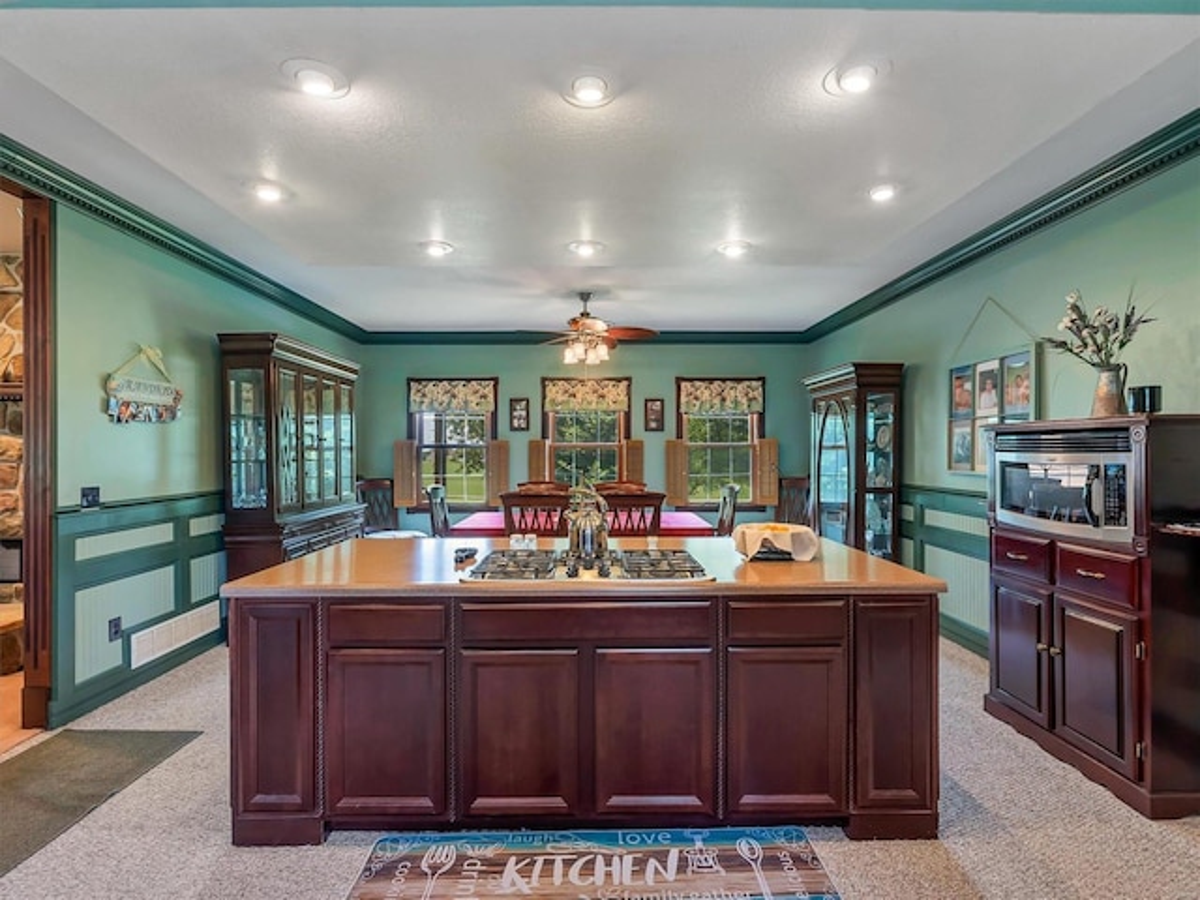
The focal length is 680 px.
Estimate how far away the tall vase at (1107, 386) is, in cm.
273.6
